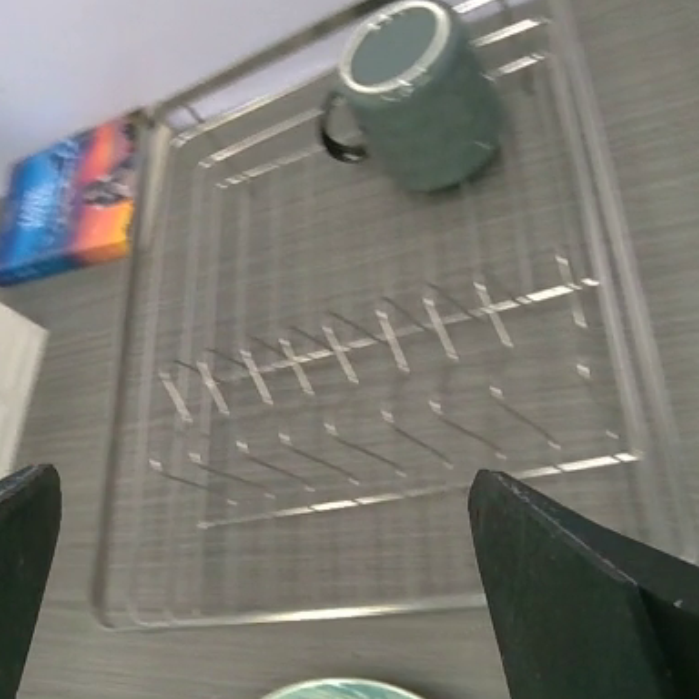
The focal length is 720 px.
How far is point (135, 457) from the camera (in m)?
0.581
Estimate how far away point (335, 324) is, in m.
0.528
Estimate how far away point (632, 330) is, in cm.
41.5
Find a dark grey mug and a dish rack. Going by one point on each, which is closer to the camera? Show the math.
Dark grey mug: pixel (414, 86), depth: about 42.3 cm
Dish rack: pixel (346, 341), depth: about 51.7 cm
Comparison: 42.3 < 51.7
Closer to the camera: dark grey mug
